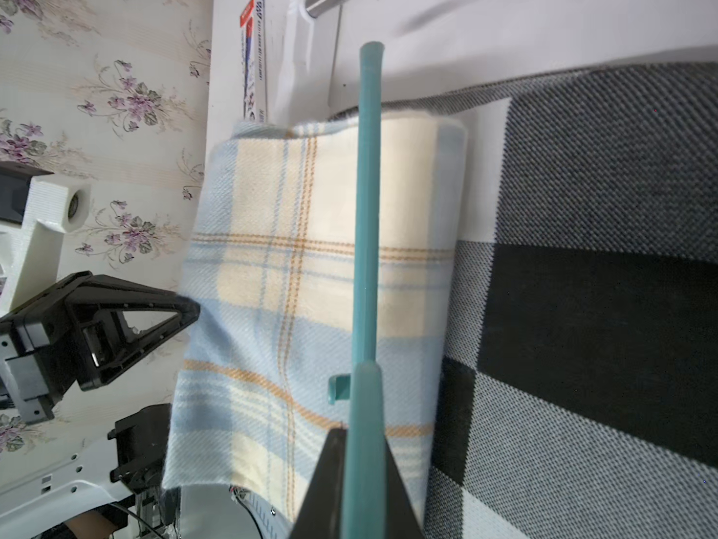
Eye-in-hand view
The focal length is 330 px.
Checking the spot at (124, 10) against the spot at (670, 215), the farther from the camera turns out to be the spot at (124, 10).
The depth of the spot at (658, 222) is 0.134m.
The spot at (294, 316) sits 0.210m from the camera.
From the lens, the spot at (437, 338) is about 0.190m away.
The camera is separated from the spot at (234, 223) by 0.239m.
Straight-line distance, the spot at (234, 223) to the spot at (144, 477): 0.335m.
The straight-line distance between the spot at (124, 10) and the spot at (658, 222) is 0.786m.
